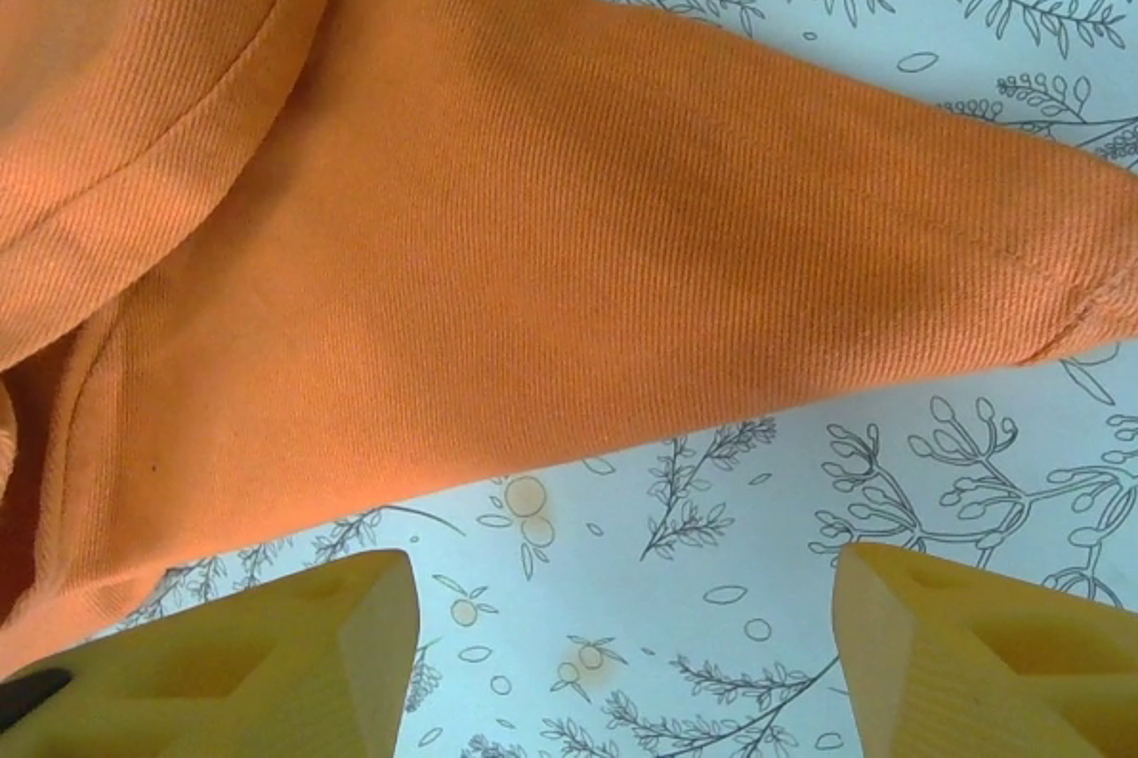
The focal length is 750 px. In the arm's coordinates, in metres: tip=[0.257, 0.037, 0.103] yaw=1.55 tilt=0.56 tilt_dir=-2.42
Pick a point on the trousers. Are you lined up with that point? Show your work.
Trousers: pixel (478, 205)
Where the gripper would land: (770, 434)
Error right in the picture ~ -0.055 m
Error up in the picture ~ 0.054 m
Picture right, in the arm's axes = (cos(yaw), sin(yaw)) = (cos(1.55), sin(1.55)) = (0.021, 1.000)
Picture up, in the arm's axes = (-sin(yaw), cos(yaw)) = (-1.000, 0.021)
Move = error right * picture right + error up * picture up = -0.055 * (0.021, 1.000) + 0.054 * (-1.000, 0.021) = (-0.055, -0.054) m
Target = tip + move = (0.257, 0.037) + (-0.055, -0.054) = (0.202, -0.017) m
Distance to move = sqrt((-0.055)**2 + (-0.054)**2) = 0.077 m
Lined up (within 0.02 m)? 0.077 >= 0.02, so no
